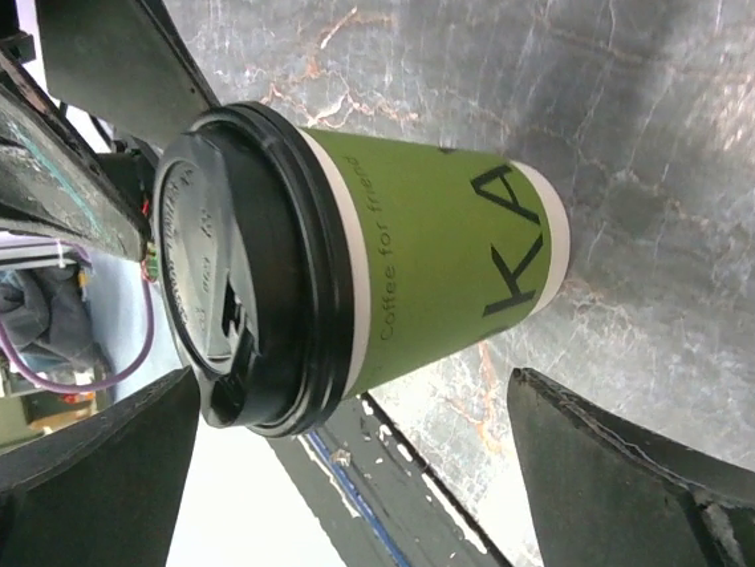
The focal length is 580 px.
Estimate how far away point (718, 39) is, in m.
0.150
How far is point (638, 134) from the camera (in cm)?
17.1
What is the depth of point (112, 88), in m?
0.192
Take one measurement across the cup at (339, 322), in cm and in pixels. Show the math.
Actual size ~ 8.0 cm
Endpoints: (318, 424), (379, 138)
Apparent size = sqrt((379 - 318)**2 + (424 - 138)**2) = 292 px
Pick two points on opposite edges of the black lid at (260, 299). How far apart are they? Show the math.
Actual size ~ 8.0 cm
Endpoints: (223, 107), (286, 433)
Apparent size = sqrt((286 - 223)**2 + (433 - 107)**2) = 332 px
